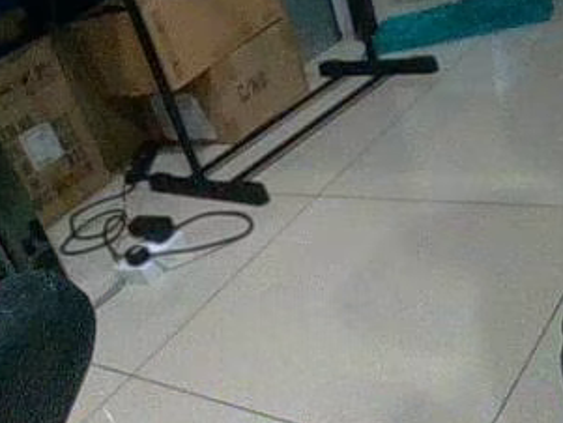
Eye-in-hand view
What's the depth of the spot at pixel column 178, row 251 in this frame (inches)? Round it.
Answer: 56 inches
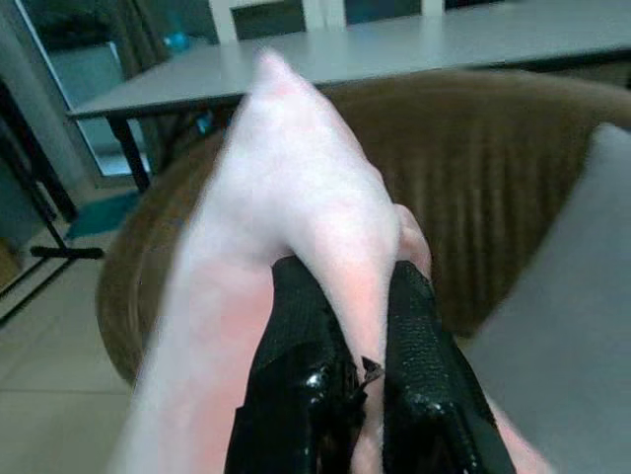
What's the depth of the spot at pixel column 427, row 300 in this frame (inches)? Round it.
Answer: 3 inches
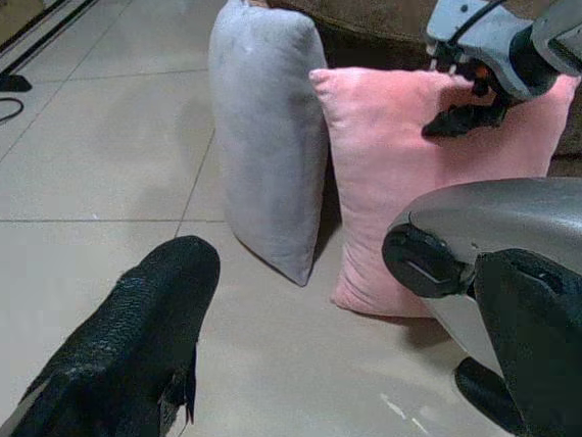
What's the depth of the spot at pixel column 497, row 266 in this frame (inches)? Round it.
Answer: 3 inches
